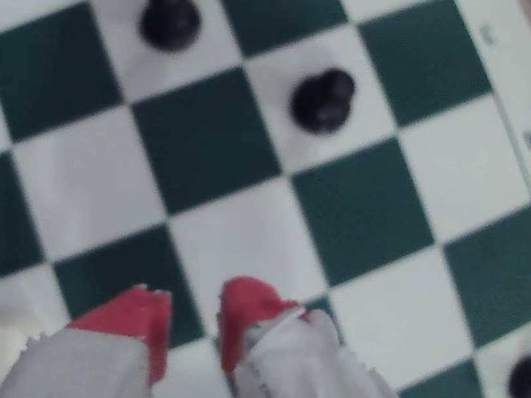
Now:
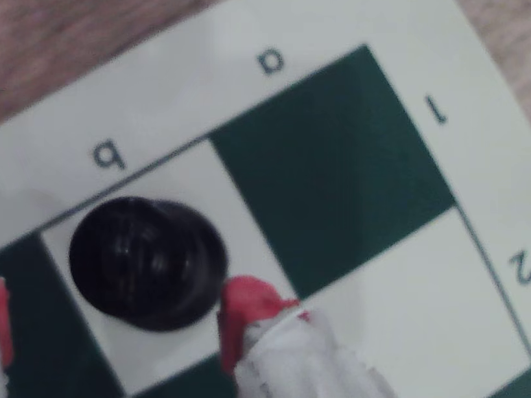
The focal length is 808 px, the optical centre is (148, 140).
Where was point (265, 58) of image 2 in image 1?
out of view
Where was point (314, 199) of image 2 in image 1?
out of view
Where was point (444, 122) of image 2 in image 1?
out of view
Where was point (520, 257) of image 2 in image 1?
out of view
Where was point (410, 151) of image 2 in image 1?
out of view
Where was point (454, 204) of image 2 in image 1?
out of view
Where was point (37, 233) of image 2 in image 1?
out of view
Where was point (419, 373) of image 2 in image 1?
out of view
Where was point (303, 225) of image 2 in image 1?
out of view
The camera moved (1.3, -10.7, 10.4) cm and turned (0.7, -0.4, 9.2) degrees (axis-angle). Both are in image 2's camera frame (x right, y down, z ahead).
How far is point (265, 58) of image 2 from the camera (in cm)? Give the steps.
Same point in image 1: out of view, so can't triangulate
Estimated depth ≈ 15.8 cm
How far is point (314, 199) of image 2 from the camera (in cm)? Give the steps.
Same point in image 1: out of view, so can't triangulate
Estimated depth ≈ 15.2 cm
